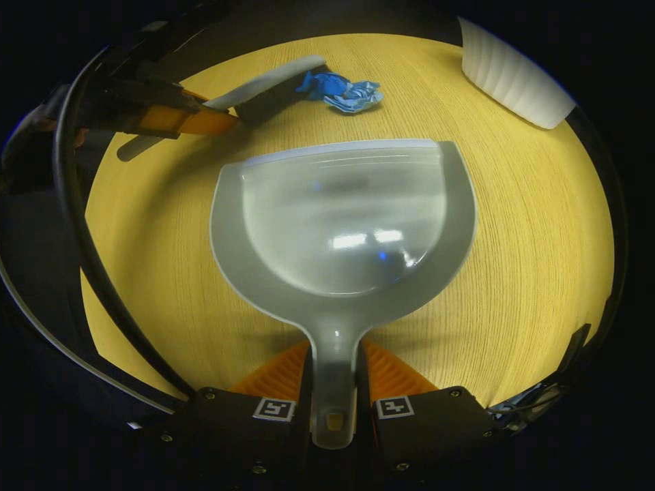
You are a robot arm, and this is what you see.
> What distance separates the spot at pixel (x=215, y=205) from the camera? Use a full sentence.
The range from the camera to the spot at pixel (x=215, y=205) is 0.146 metres.
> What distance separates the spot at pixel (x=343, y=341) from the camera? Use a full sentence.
The range from the camera to the spot at pixel (x=343, y=341) is 0.115 metres.
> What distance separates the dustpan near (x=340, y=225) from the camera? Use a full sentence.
The range from the camera to the dustpan near (x=340, y=225) is 0.156 metres.
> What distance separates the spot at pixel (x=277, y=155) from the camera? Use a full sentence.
The range from the camera to the spot at pixel (x=277, y=155) is 0.166 metres.
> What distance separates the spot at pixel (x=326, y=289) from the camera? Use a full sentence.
The range from the camera to the spot at pixel (x=326, y=289) is 0.152 metres.
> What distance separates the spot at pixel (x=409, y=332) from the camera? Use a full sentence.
The range from the camera to the spot at pixel (x=409, y=332) is 0.146 metres.
